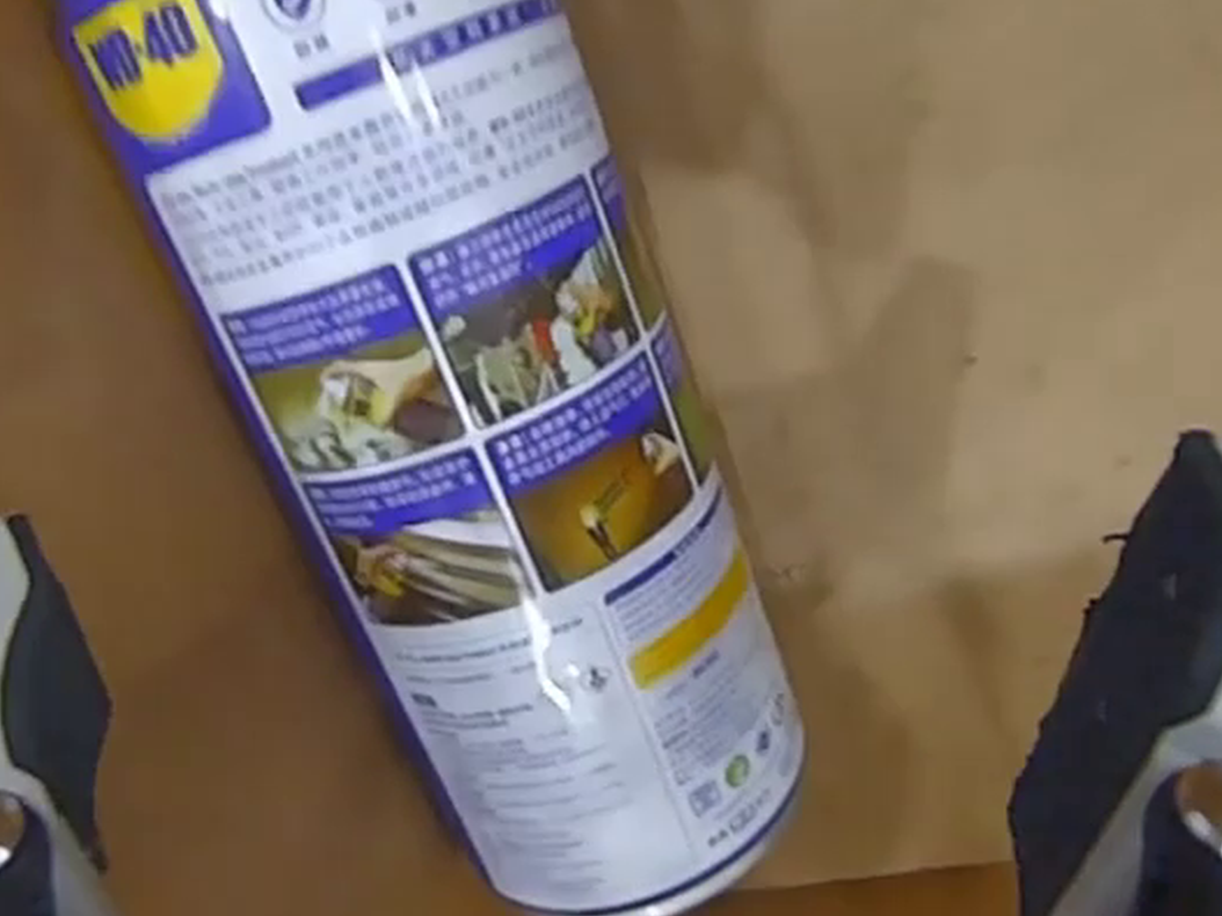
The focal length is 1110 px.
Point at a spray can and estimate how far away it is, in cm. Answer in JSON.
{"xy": [427, 281], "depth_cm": 13.7}
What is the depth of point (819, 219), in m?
0.186
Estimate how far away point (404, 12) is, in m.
0.127
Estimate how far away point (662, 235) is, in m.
0.192
